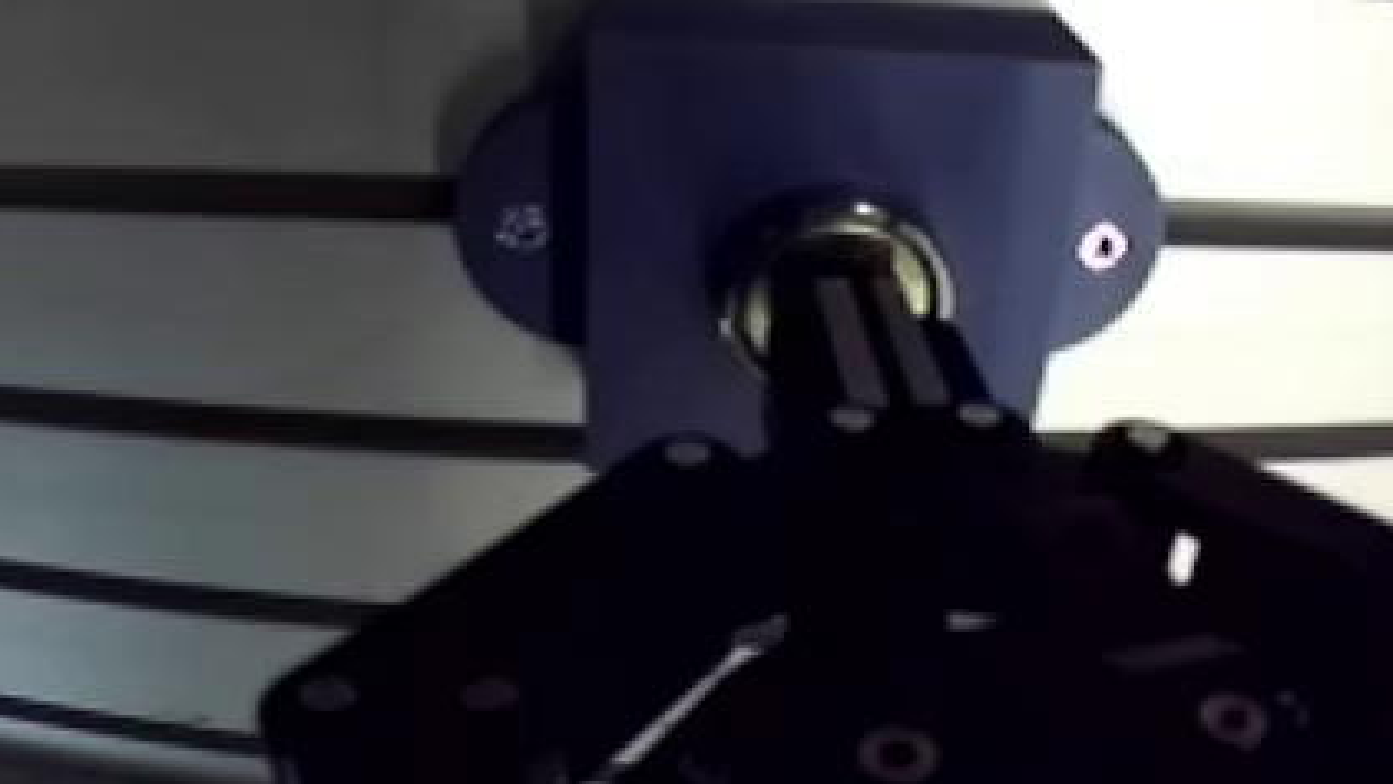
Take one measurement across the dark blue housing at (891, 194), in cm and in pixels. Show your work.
True size: about 11.4 cm
Edge pixels: (459, 247), (1142, 164)
Size in pixels = sqrt((1142 - 459)^2 + (247 - 164)^2) = 688 px
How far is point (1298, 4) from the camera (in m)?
0.193
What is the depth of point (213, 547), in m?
0.252
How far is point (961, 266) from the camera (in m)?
0.188
